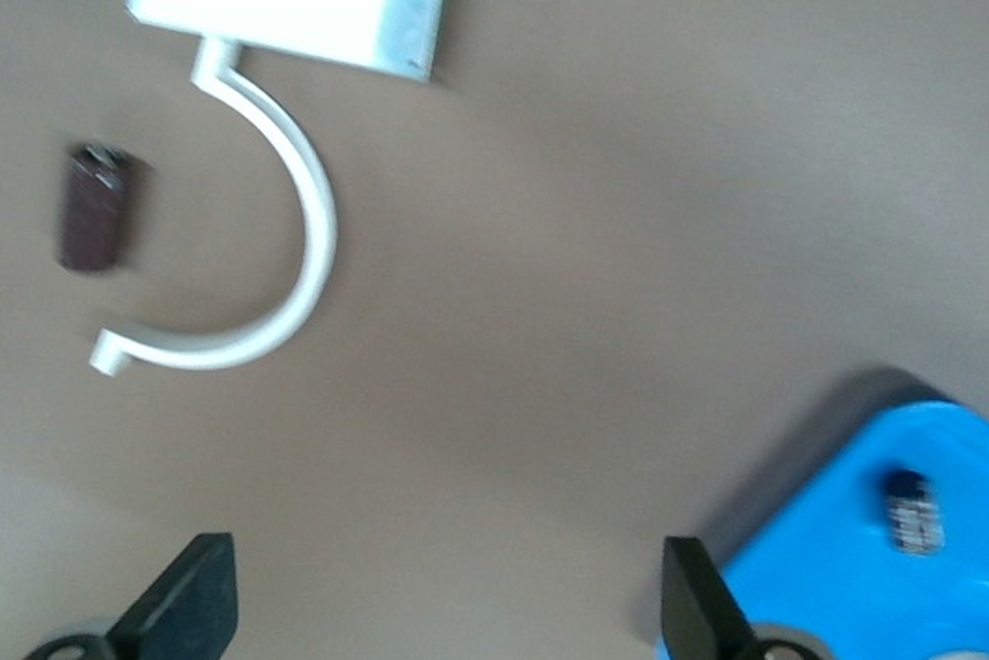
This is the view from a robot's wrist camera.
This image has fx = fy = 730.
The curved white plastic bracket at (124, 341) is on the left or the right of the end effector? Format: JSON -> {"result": "left"}
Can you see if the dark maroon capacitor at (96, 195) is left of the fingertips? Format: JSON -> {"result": true}
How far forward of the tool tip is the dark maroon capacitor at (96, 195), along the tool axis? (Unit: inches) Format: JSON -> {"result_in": 8.0}
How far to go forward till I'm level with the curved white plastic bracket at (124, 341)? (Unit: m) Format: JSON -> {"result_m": 0.231}
